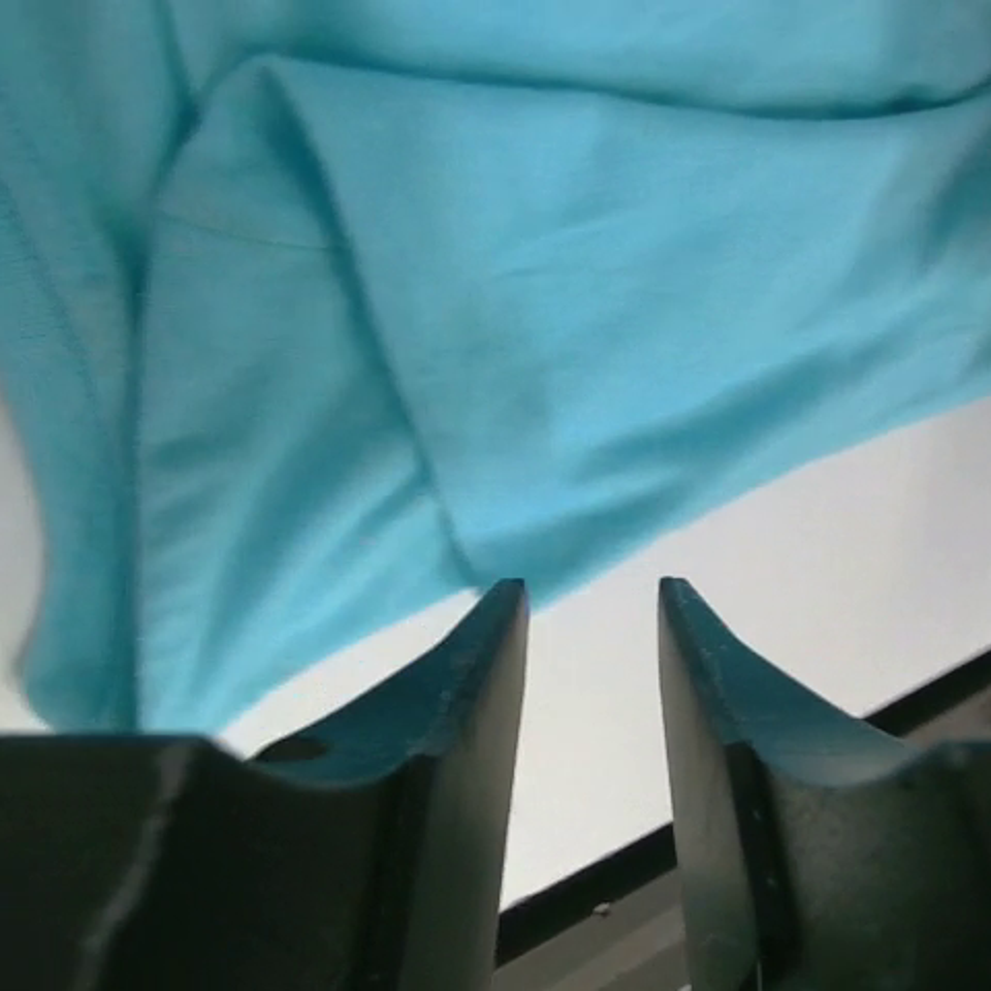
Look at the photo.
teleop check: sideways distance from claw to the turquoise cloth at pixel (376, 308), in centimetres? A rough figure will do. Left: 4 cm.
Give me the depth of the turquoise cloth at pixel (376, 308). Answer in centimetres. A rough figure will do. ~15 cm.
